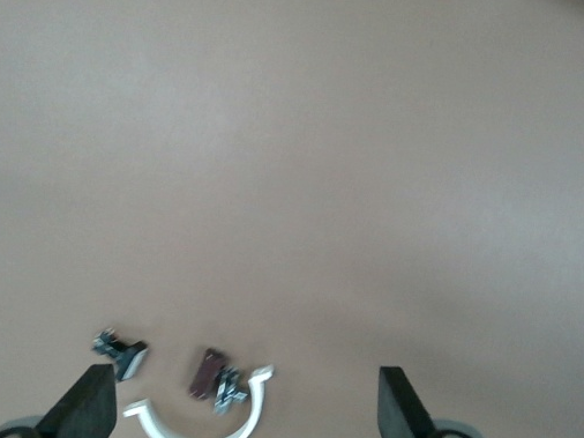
The nearer to the camera, of the surface at (x=389, y=415) and the surface at (x=91, y=359), is the surface at (x=389, y=415).
As far as I can tell, the surface at (x=390, y=332) is fifty-nine centimetres from the camera.
Seen from the camera, the surface at (x=181, y=24) lies at a depth of fifty-five centimetres.
